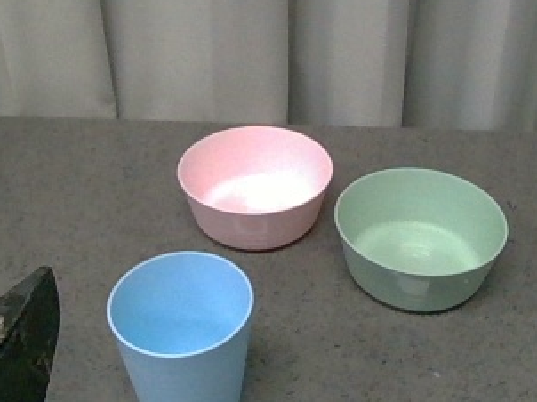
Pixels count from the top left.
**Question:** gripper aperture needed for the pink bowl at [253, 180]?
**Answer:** 113 millimetres

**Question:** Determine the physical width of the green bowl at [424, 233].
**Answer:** 120 millimetres

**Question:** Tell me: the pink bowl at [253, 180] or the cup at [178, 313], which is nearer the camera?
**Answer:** the cup

